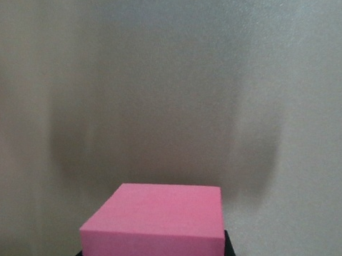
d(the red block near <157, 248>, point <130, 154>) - 3.1in
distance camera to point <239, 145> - 6.7in
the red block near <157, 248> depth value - 4.4in
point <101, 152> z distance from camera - 7.2in
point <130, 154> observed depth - 7.1in
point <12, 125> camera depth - 7.5in
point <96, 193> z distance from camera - 7.3in
